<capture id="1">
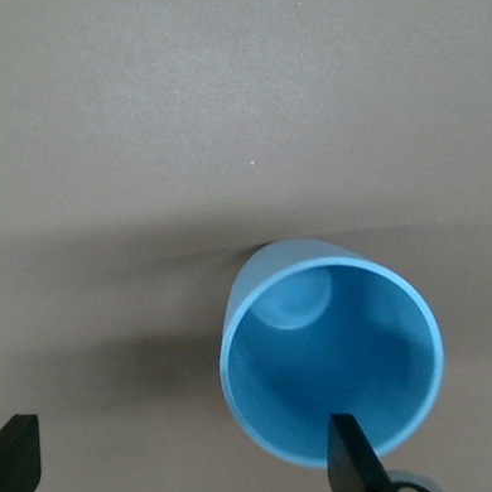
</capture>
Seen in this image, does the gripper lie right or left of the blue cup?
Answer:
left
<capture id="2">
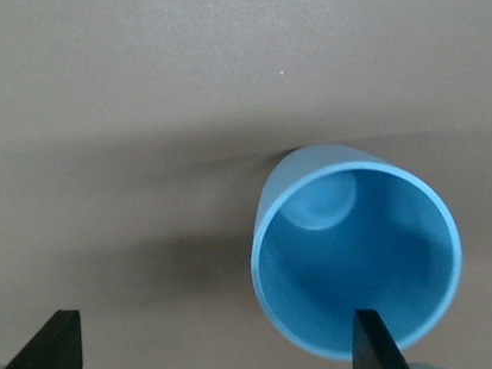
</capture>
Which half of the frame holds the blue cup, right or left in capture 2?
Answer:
right
